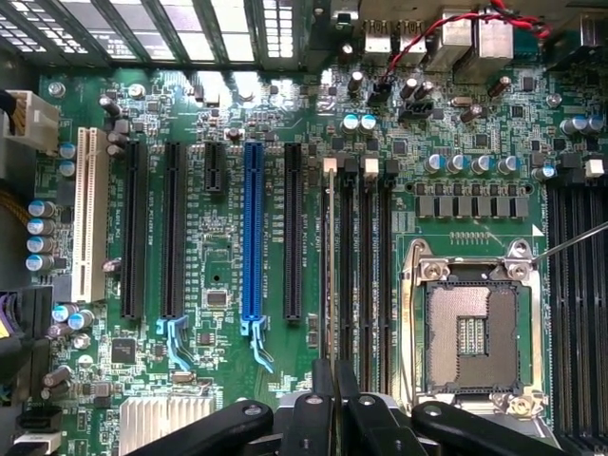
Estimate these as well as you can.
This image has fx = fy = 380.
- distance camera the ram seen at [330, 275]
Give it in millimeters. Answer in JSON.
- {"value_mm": 192}
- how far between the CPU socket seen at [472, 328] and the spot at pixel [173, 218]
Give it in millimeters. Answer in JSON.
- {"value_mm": 168}
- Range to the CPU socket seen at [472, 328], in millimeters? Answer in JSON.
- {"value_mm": 198}
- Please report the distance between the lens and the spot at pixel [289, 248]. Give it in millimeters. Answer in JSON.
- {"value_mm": 197}
